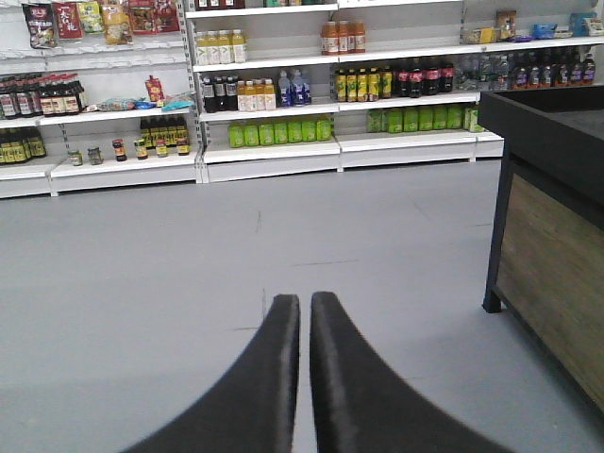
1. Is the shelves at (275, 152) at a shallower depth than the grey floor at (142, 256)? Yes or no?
no
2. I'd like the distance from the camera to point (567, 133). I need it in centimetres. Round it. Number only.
102
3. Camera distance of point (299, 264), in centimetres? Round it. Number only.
205
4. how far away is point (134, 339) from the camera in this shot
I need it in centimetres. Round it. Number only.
160
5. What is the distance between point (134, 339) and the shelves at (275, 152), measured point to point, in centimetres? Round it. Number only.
173
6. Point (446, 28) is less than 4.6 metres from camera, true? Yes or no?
yes
